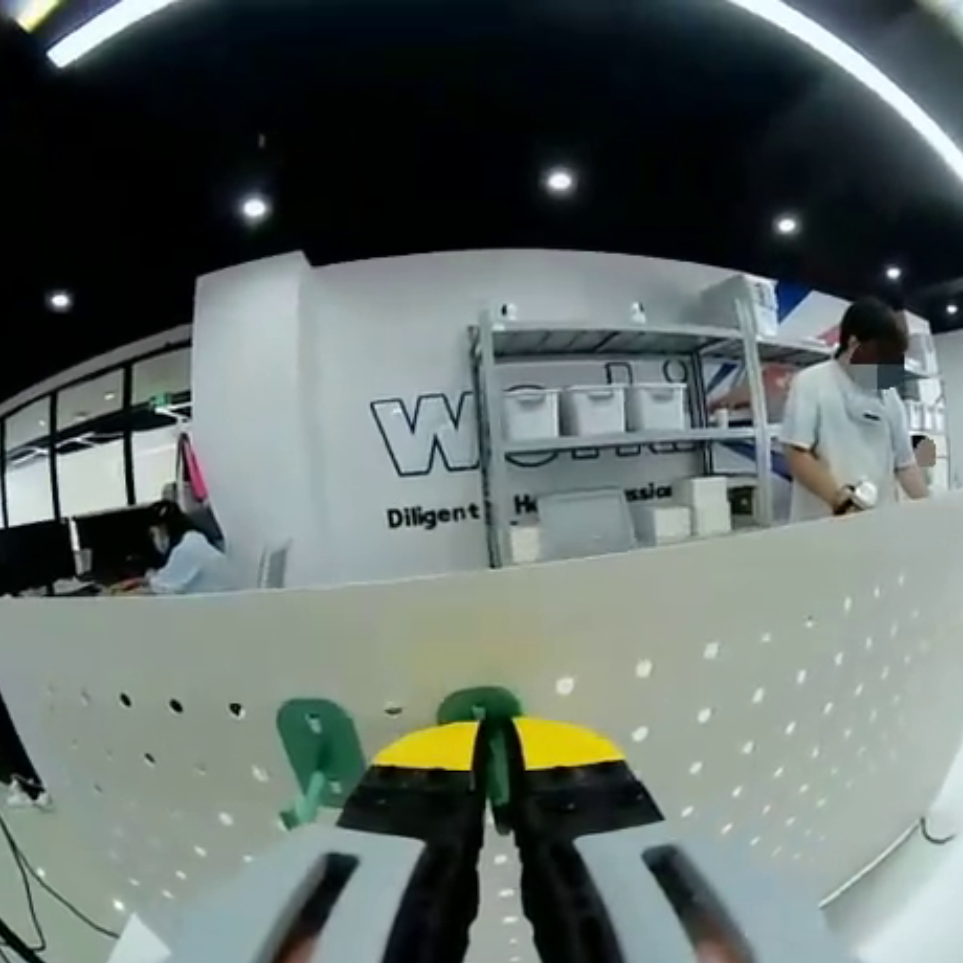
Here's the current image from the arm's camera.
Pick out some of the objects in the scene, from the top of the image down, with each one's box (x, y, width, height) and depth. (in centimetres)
1. metal shelf rack: [471, 312, 360, 255]; 206.1 cm
2. white storage bin: [626, 383, 63, 48]; 202.2 cm
3. white storage bin: [561, 385, 65, 50]; 201.2 cm
4. white storage bin: [502, 389, 57, 53]; 200.2 cm
5. white storage bin: [639, 505, 54, 39]; 218.7 cm
6. white storage bin: [509, 525, 33, 40]; 205.9 cm

